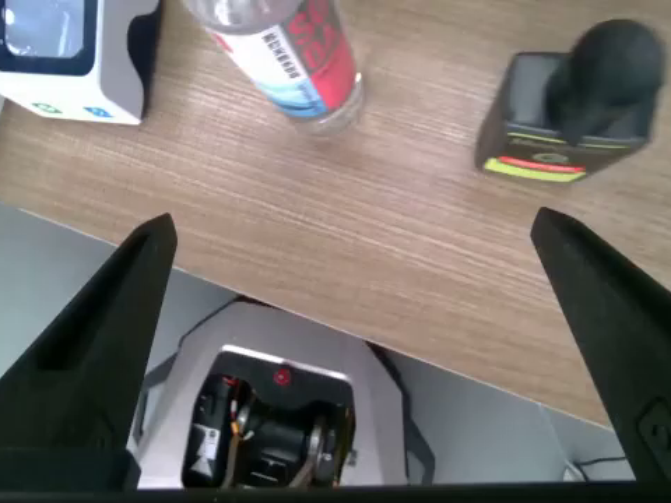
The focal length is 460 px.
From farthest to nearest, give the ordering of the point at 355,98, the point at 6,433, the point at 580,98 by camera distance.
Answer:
the point at 355,98
the point at 580,98
the point at 6,433

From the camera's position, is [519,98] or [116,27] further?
[116,27]

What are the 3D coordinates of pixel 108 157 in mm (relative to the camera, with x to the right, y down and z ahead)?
(-190, -79, 373)

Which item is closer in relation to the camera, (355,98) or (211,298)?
(355,98)

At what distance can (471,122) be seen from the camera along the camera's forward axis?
322 millimetres

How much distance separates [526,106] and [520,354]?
0.563ft

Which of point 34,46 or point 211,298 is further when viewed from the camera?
point 211,298

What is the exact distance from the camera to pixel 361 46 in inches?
13.32

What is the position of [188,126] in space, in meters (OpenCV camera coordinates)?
(-0.117, -0.100, 0.358)

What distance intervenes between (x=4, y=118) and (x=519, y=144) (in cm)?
41.2

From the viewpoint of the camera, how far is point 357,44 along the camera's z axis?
1.113 feet

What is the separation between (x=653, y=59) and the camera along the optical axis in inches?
6.12

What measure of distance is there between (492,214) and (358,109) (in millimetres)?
117

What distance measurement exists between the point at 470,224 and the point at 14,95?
348mm

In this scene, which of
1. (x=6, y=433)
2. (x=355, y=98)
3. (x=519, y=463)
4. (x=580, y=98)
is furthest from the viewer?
(x=519, y=463)

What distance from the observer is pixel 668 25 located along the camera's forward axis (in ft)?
0.99

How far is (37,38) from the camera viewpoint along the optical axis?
314 mm

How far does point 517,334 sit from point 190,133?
0.930ft

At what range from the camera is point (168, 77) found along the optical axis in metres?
0.36

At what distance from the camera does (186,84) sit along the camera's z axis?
358 millimetres

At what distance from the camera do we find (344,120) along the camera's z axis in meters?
0.32

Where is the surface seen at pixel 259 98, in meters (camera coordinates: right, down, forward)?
(-0.059, -0.117, 0.348)
